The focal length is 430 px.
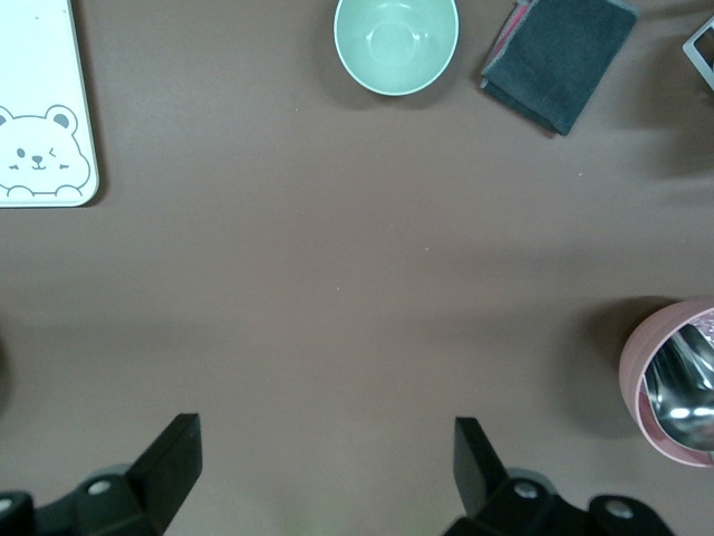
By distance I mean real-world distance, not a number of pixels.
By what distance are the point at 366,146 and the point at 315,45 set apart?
0.120 m

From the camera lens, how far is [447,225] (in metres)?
0.512

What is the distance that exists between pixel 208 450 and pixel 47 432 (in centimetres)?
21.7

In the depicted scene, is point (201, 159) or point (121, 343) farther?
point (121, 343)

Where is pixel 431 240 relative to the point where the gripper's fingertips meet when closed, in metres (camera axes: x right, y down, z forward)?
(0.096, -0.094, 0.353)

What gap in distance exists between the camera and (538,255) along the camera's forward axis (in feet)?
1.708

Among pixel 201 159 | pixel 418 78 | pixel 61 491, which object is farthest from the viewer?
pixel 61 491

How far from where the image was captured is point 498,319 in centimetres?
54.0

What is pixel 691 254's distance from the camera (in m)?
0.520

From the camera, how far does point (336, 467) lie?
0.592 metres

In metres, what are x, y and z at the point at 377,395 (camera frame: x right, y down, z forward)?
(0.023, 0.165, 0.565)

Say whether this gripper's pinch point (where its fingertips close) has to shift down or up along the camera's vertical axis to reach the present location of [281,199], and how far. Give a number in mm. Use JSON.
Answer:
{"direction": "up", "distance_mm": 142}

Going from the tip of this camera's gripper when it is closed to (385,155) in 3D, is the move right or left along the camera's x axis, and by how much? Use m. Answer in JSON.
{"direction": "right", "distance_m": 0.040}

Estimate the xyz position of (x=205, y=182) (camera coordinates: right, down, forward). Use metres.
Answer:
(-0.178, -0.101, 0.499)

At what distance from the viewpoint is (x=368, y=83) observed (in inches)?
17.41

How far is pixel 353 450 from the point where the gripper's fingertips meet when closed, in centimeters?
46.0

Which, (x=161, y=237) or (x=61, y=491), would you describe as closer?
(x=161, y=237)

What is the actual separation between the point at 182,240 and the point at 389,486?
43.0 cm

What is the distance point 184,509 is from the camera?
608 millimetres

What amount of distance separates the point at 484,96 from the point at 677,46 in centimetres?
21.3

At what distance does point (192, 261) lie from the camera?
52.2 cm

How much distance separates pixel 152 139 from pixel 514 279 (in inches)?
17.99

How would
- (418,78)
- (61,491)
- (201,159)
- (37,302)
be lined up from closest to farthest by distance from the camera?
1. (418,78)
2. (201,159)
3. (37,302)
4. (61,491)

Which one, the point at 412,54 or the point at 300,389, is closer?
the point at 412,54

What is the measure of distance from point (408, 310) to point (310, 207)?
17.4cm

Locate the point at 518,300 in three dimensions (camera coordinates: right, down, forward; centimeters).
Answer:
(19.7, 3.9, 53.5)

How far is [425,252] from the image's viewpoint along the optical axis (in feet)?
1.706
